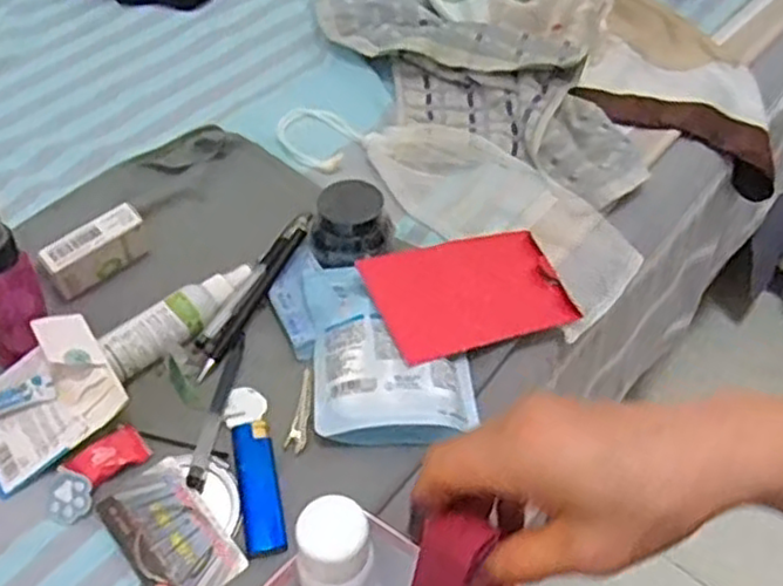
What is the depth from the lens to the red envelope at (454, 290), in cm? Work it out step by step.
Edge pixels: (380, 314), (553, 269)
Real span parallel to the image plane ≈ 12.9 cm
Span in the image = √((553 - 380)² + (314 - 269)²) = 179 px
Focal length ≈ 800 px
Depth = focal length × real span / span in the image = 800 × 12.9 / 179 = 57.7 cm
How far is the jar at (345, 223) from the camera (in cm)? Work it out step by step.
Edge pixels: (350, 179), (350, 266)
Real span parallel to the image plane ≈ 6.4 cm
Span in the image = 266 - 179 = 87 px
Depth = focal length × real span / span in the image = 800 × 6.4 / 87 = 58.9 cm
